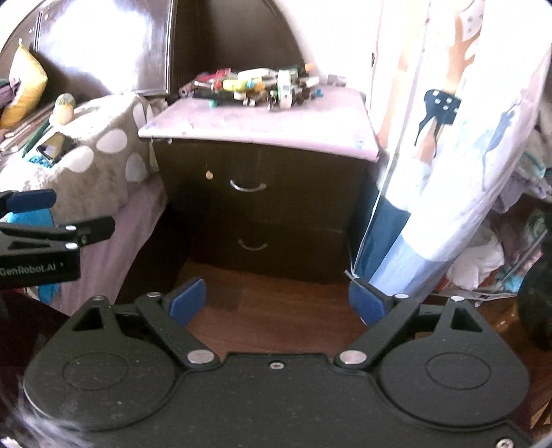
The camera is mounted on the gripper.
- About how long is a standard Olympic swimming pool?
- An Olympic swimming pool is 50 metres long.
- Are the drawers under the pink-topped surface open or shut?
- Shut
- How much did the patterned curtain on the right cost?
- I can't tell what the curtain cost from a photo.
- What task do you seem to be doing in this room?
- Possibly tidying a bedroom
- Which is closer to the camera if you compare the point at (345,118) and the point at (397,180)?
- the point at (397,180)
